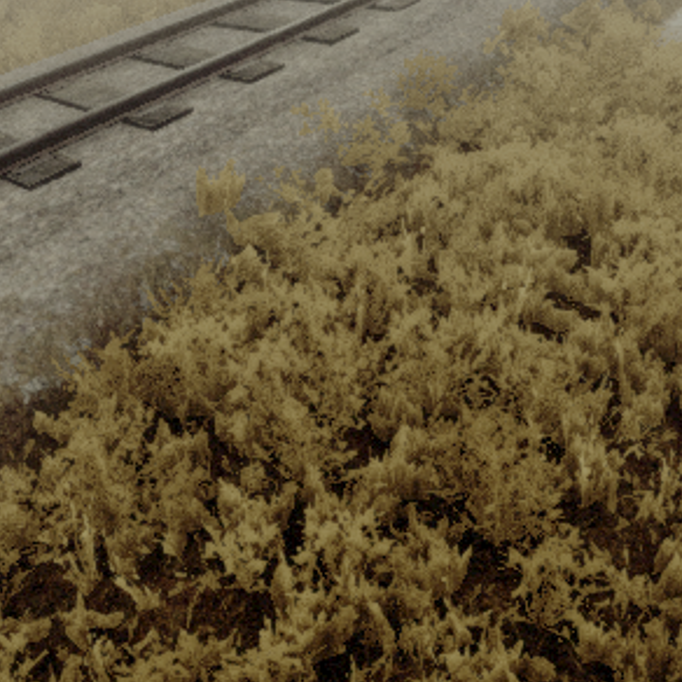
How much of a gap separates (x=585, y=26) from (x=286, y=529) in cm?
808

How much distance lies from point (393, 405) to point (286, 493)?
1.00 meters

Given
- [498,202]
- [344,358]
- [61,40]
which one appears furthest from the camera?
[61,40]

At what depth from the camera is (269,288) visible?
5647mm

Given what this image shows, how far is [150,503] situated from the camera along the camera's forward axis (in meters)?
4.10

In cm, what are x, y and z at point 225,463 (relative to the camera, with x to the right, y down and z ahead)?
(-71, 73, 456)

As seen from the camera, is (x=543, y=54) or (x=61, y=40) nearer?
(x=543, y=54)

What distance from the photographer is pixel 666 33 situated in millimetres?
10271

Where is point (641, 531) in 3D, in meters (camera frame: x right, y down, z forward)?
(1.57, 0.99, 4.16)

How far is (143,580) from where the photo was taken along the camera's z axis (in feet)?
13.2

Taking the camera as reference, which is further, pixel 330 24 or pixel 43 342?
pixel 330 24

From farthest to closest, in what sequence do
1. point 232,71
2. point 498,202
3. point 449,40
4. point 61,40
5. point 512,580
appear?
point 61,40, point 449,40, point 232,71, point 498,202, point 512,580

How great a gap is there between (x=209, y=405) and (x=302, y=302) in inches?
37.7

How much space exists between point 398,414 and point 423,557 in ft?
3.25

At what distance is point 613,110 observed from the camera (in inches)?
319

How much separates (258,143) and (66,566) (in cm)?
431

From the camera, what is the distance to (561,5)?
32.7 ft

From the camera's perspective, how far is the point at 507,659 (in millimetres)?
3401

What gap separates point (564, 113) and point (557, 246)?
208cm

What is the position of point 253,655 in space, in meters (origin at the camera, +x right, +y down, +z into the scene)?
(-0.38, 1.30, 3.20)

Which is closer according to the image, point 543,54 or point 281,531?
point 281,531

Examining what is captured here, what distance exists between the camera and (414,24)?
924 centimetres

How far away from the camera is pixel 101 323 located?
17.0ft
